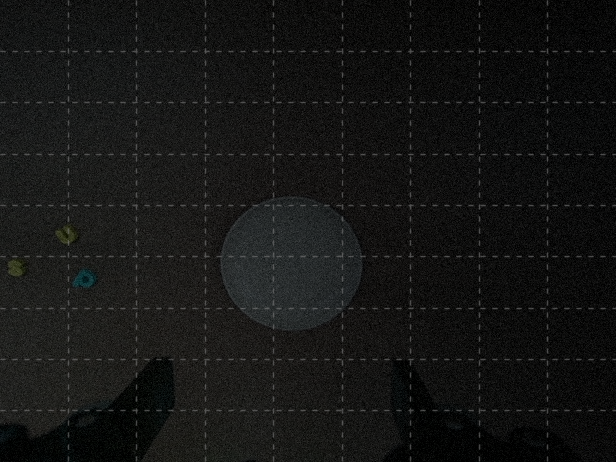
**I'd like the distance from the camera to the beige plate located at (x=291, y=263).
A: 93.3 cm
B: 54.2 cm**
B

